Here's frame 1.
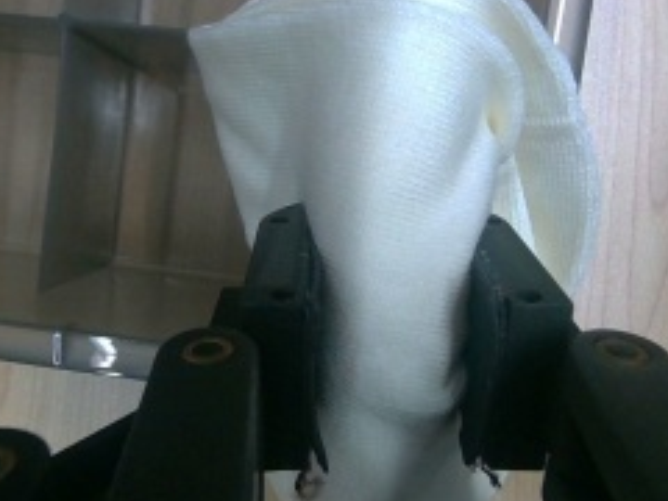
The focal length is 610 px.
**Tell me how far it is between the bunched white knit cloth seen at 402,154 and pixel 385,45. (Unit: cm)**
1.6 cm

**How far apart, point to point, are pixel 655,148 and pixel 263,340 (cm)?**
17.8 cm

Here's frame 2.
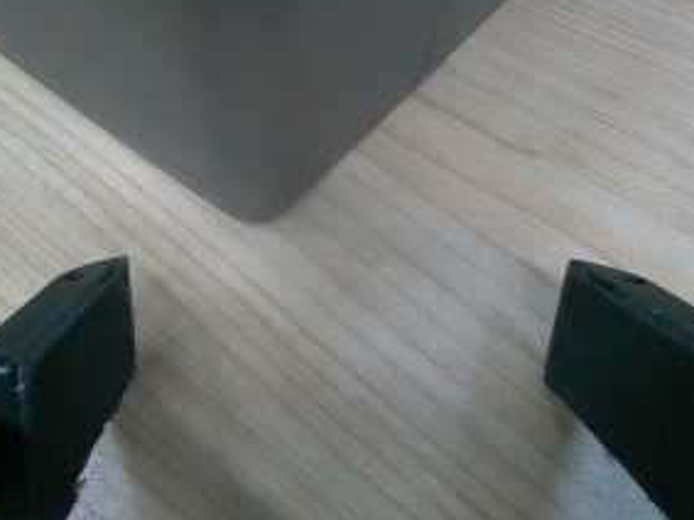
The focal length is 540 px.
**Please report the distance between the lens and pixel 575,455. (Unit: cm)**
12.7 cm

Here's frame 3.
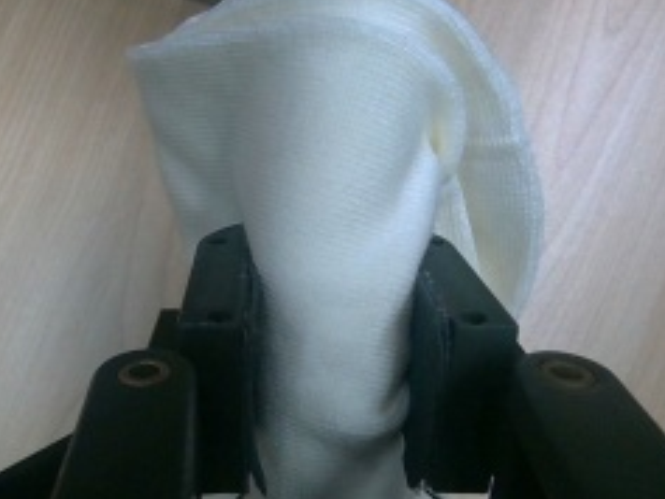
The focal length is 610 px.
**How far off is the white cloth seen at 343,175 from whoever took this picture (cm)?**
8.8 cm

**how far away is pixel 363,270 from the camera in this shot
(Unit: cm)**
8.9 cm

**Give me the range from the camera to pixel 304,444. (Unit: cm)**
9.2 cm

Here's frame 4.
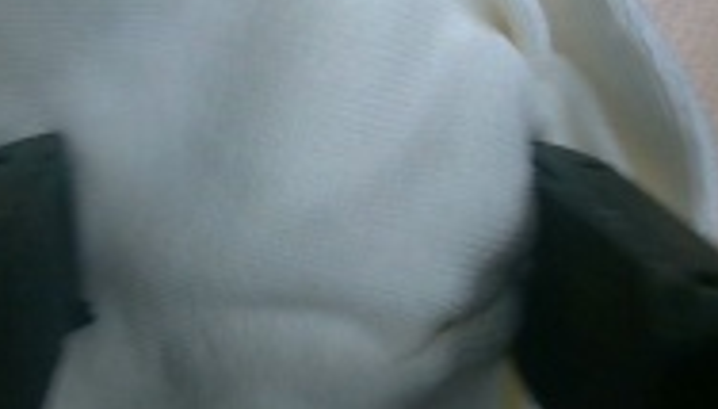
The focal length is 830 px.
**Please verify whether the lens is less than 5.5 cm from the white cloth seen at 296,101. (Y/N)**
N

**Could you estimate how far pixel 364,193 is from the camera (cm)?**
9.0 cm

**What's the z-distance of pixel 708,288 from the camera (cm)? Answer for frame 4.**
7.4 cm

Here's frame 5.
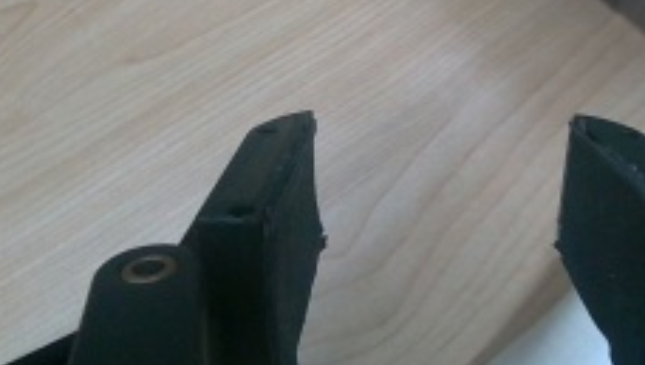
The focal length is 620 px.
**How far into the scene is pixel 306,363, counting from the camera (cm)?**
18.9 cm

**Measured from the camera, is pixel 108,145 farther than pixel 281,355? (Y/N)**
Y

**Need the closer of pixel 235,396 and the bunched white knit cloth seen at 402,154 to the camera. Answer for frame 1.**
pixel 235,396

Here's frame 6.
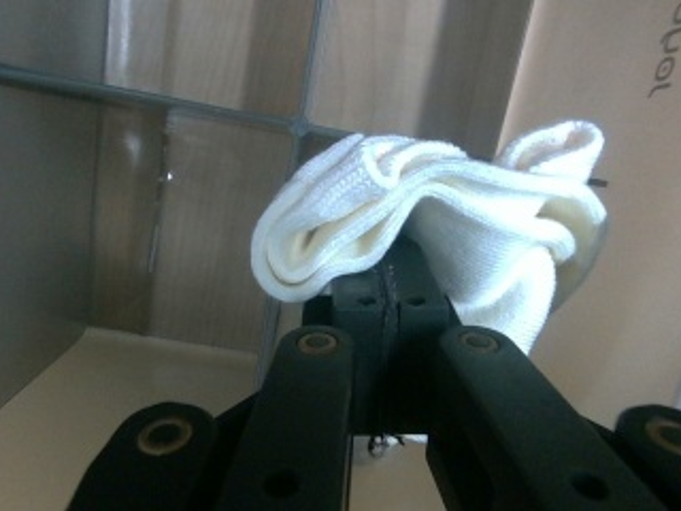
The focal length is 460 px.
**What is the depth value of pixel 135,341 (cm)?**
14.3 cm

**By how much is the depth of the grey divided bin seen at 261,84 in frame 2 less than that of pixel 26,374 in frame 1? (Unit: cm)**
11.6 cm

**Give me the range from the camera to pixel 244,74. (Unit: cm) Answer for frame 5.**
22.8 cm

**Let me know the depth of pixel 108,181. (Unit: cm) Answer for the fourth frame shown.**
8.9 cm

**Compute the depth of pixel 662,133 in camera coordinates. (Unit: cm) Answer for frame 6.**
7.7 cm

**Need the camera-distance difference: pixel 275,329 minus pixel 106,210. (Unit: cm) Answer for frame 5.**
-14.0 cm

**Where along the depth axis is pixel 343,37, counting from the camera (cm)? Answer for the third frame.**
8.8 cm

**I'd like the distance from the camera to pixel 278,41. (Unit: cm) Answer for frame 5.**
23.1 cm

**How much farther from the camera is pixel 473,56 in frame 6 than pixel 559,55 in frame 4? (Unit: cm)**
2.6 cm

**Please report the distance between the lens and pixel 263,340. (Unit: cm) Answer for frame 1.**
7.9 cm

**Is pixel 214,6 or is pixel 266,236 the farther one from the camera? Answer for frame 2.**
pixel 266,236

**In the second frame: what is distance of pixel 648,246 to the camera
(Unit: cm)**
15.4 cm

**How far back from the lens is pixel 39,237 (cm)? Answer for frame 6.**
11.0 cm

